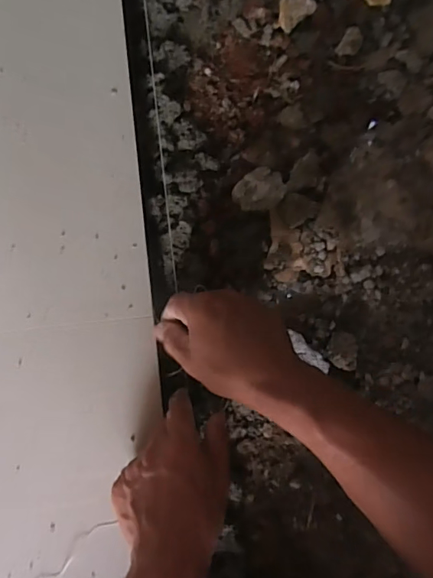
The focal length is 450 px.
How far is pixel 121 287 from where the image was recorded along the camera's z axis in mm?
385

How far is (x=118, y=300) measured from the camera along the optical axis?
0.384 meters

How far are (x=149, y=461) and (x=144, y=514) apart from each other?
0.034 m

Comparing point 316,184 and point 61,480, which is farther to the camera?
point 316,184

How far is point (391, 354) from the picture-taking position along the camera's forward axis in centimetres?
43.6

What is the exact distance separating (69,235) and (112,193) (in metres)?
0.052

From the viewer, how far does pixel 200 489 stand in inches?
12.52

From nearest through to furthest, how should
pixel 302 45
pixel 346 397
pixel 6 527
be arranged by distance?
pixel 346 397 < pixel 6 527 < pixel 302 45

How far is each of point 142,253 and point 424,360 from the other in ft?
0.935

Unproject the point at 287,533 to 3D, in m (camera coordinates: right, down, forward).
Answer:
(0.066, 0.230, 0.426)

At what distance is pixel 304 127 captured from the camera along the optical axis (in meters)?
0.431

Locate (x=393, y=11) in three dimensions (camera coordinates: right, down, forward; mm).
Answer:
(170, -268, 434)

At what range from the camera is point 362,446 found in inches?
10.80

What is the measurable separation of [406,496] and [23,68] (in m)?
0.427

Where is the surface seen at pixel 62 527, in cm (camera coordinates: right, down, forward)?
(-12.8, 19.7, 37.2)

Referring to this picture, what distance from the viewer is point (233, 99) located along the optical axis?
42.3cm

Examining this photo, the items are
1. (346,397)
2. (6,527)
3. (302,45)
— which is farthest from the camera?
(302,45)

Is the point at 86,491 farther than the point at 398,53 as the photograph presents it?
No

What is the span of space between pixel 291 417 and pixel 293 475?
169 millimetres

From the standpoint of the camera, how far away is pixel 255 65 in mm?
427

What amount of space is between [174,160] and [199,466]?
265mm

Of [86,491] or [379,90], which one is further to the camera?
[379,90]

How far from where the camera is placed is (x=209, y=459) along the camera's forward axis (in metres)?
0.345
